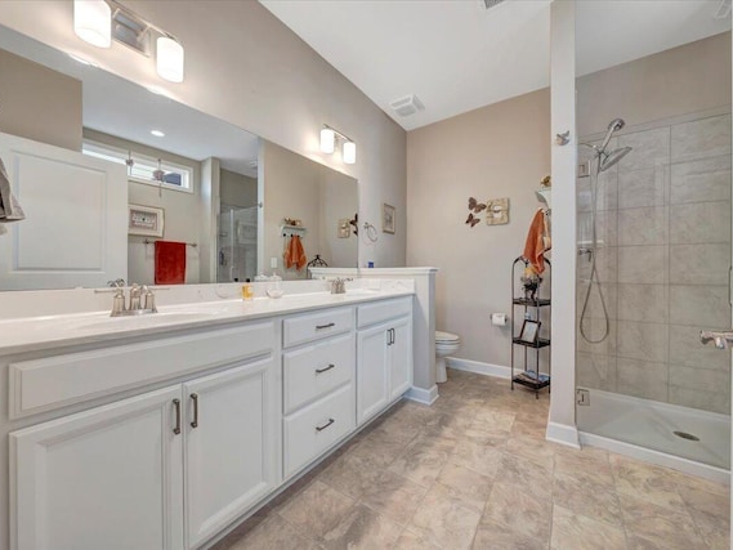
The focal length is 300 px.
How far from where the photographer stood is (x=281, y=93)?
2.03 metres

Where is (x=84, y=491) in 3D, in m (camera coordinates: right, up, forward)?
(-0.73, -0.56, 0.80)

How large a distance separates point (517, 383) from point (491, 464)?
1213mm

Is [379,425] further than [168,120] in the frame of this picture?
Yes

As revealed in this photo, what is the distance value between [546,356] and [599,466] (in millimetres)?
1201

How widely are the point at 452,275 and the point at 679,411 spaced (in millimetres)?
1914

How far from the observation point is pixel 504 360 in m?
2.84

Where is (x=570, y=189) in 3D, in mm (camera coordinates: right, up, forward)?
(1196, 497, 1722)

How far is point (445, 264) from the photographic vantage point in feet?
10.4

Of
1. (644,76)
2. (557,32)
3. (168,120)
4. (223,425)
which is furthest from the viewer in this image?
(644,76)

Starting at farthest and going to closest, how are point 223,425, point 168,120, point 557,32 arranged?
point 557,32
point 168,120
point 223,425

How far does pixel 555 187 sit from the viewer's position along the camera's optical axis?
5.79ft

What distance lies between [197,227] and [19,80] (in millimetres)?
757

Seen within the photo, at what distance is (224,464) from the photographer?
1.09m

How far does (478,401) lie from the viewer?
2.34 meters

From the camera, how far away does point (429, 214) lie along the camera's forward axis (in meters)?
3.29

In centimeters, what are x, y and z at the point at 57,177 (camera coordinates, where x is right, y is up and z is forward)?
(-118, 38, 118)

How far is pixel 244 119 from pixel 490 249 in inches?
91.8

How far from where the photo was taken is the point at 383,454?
1680 mm

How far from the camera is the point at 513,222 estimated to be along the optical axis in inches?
109

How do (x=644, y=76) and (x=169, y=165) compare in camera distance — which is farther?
(x=644, y=76)

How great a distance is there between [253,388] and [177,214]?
0.97 metres

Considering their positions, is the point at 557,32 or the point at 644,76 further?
the point at 644,76
